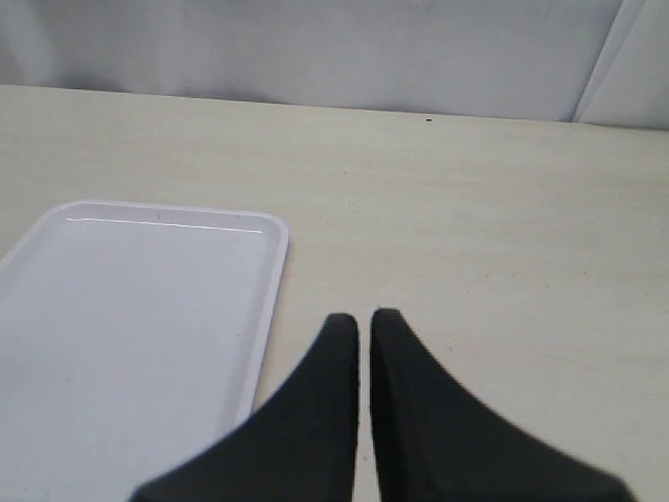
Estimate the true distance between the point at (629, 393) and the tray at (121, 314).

33.3 cm

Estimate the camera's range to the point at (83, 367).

34.6 cm

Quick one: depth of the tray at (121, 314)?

38.2 cm

